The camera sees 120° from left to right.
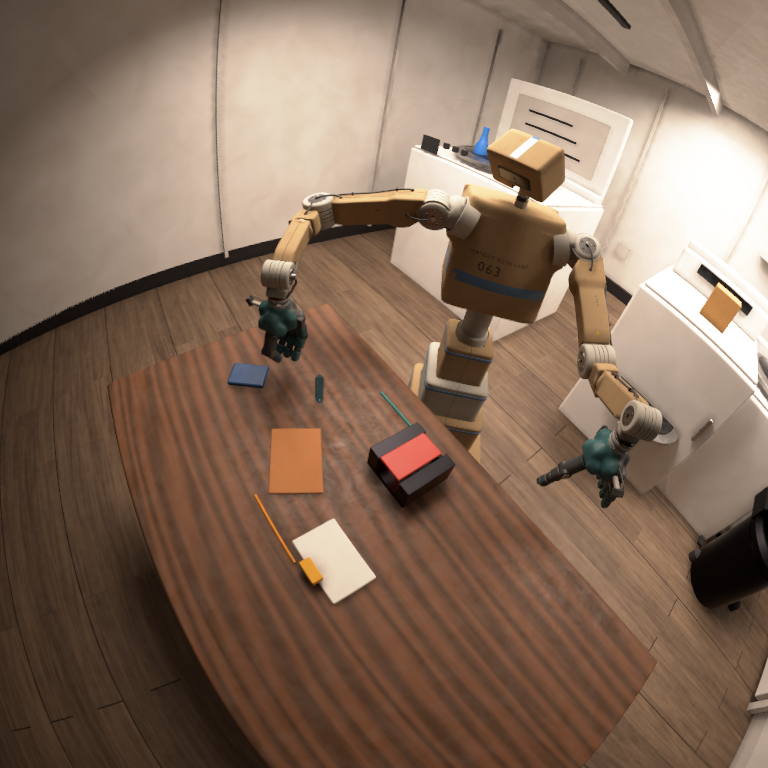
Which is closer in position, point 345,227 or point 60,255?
point 60,255

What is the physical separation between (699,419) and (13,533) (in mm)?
3739

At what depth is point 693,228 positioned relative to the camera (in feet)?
8.632

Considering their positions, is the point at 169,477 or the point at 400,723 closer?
the point at 400,723

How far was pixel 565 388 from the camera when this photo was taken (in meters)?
2.466

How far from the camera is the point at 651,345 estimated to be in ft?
5.239

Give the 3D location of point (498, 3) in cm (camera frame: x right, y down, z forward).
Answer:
(104.8, -348.3, 194.2)

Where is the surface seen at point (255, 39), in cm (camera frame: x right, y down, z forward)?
(-89.3, -239.4, 164.1)

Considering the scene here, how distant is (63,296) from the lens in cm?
203.2

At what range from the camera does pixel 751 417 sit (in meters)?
1.288

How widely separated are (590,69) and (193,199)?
4.394 metres

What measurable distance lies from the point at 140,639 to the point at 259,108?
3297mm

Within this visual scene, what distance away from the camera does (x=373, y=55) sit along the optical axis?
218.7 centimetres

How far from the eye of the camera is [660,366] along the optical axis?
1587 mm

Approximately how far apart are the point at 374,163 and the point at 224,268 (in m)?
1.696

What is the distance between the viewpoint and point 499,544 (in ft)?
2.807

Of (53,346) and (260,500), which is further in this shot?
(53,346)

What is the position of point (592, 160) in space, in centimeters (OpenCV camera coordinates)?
(162.2, -173.9, 217.0)

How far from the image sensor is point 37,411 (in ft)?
5.356

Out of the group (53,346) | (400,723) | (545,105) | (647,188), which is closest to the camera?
(400,723)

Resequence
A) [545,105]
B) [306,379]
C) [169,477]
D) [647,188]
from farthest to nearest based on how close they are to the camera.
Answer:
[647,188] > [545,105] > [306,379] > [169,477]

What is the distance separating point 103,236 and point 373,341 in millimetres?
2198

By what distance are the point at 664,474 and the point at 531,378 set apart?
3.775 ft
